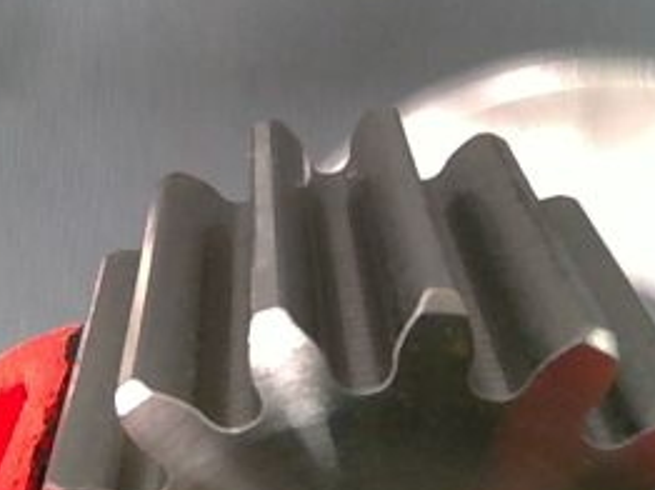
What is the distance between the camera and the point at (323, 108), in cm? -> 18.9
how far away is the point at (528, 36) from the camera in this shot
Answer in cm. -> 18.3
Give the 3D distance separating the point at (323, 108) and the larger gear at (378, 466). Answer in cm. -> 12.9
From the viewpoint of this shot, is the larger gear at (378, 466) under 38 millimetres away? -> no
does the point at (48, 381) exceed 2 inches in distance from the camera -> yes
